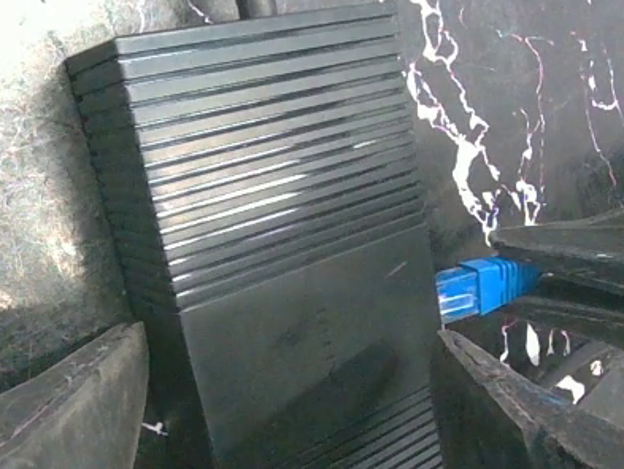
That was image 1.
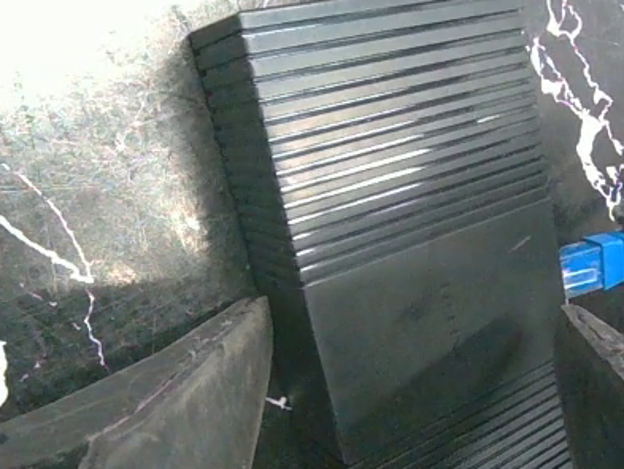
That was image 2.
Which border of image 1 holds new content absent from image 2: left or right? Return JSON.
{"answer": "right"}

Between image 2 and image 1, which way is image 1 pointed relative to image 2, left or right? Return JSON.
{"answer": "right"}

